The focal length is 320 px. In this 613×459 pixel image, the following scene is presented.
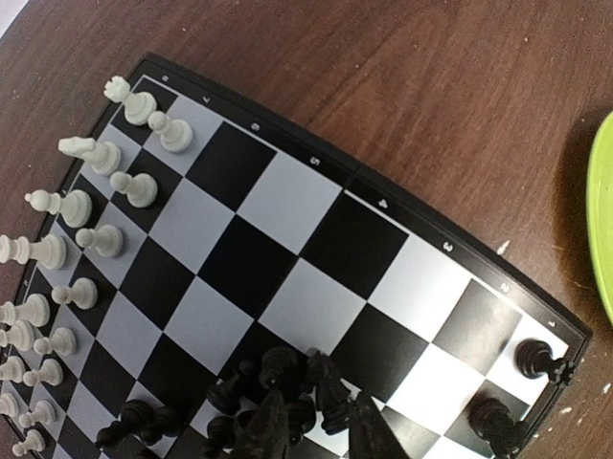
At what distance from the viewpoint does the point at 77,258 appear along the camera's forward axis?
13.8 cm

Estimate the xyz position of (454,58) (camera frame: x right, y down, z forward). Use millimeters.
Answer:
(76, -99, 147)

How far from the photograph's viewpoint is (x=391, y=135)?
146 millimetres

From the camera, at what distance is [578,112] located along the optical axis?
0.137 metres

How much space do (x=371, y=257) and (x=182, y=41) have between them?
17.1 centimetres

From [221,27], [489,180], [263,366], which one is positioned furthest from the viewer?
[221,27]

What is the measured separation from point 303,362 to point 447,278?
67mm

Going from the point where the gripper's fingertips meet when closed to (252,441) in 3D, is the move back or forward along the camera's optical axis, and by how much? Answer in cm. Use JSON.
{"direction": "back", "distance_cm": 2.9}

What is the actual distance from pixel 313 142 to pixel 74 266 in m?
0.138

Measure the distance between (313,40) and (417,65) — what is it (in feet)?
0.189

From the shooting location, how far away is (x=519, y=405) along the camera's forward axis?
0.112 metres

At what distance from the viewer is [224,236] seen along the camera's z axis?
0.431 ft

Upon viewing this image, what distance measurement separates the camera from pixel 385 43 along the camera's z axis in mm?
151

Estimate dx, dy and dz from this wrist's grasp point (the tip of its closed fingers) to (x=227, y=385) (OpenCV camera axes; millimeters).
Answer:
(-36, 5, 22)

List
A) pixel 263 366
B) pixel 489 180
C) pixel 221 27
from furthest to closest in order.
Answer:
pixel 221 27 → pixel 489 180 → pixel 263 366

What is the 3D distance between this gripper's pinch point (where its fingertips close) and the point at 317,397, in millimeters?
21

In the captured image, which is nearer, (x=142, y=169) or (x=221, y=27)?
(x=142, y=169)

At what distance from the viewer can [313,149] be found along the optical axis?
0.132 metres

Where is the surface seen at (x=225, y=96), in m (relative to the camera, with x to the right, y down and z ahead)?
(-0.042, -0.068, 0.138)

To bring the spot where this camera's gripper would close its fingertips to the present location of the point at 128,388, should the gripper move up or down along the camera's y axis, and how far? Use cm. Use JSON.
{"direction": "down", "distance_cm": 2.0}

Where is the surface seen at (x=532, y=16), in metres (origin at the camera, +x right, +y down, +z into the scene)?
(0.144, -0.148, 0.145)

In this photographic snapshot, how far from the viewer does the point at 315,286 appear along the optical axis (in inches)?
4.96

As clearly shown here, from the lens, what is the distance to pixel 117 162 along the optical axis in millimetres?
138

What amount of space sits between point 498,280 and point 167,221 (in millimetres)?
146

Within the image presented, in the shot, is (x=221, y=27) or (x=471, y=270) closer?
(x=471, y=270)

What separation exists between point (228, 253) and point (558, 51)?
0.230 metres

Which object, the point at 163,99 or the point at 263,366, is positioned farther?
the point at 163,99
